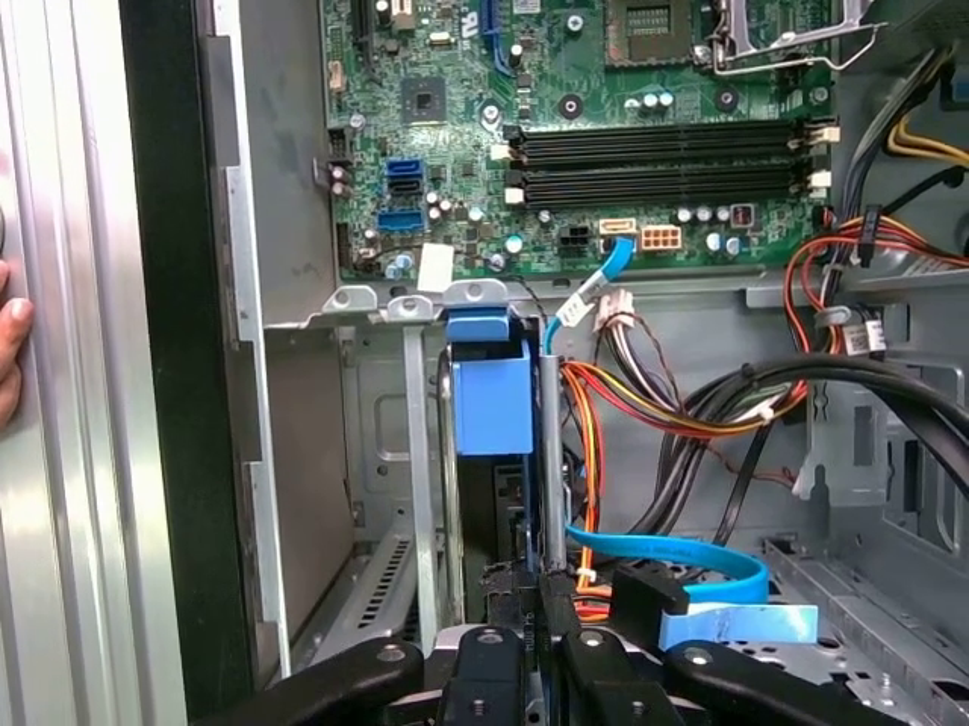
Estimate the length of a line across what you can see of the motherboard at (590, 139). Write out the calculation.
Real span: about 23.7 cm
Edges: (329, 139), (836, 139)
Apparent span = 836 - 329 = 507 px
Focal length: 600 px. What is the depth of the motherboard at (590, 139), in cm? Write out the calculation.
Distance from the camera = focal length * real span / apparent span = 600 * 23.7 / 507 = 28.0 cm
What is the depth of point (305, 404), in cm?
25.8
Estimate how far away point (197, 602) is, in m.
0.155
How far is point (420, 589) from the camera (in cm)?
17.3
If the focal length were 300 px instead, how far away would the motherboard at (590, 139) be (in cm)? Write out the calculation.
Distance from the camera = focal length * real span / apparent span = 300 * 23.7 / 507 = 14.0 cm
